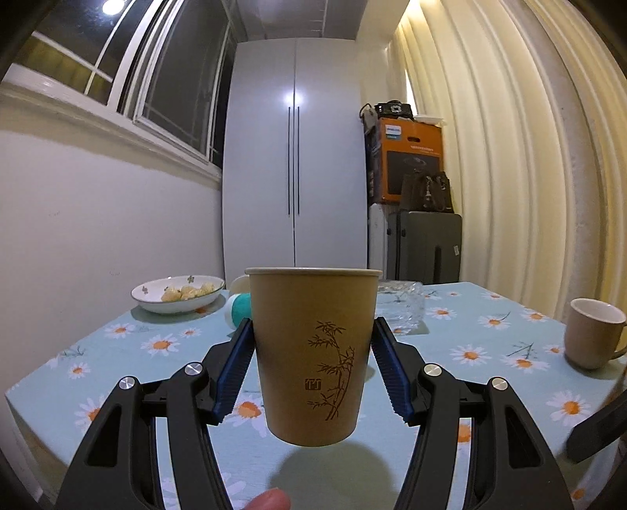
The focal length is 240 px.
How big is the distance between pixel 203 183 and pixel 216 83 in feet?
2.584

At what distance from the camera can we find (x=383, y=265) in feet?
4.853

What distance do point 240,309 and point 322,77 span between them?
6.070 ft

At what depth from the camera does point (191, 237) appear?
1.179 meters

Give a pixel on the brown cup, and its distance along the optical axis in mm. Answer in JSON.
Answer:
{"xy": [314, 353], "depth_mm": 91}

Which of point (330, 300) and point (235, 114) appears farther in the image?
point (235, 114)

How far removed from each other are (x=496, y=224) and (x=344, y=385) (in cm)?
118.2

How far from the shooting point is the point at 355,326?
0.095 meters

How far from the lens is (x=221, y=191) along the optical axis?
5.199ft

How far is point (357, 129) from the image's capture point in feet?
4.973

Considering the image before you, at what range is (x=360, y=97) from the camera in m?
1.477

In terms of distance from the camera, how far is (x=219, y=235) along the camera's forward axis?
62.86 inches

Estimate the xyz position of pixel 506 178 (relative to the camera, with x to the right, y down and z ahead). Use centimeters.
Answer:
(85.7, -37.6, 78.1)

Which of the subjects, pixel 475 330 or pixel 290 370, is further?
pixel 475 330

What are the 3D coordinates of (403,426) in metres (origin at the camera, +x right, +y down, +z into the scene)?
(0.070, 0.129, 0.150)

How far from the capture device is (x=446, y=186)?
3.804 feet

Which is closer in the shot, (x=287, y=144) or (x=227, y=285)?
(x=287, y=144)

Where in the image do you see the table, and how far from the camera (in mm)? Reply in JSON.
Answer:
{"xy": [490, 345], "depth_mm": 247}

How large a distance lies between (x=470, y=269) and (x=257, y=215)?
1355 millimetres
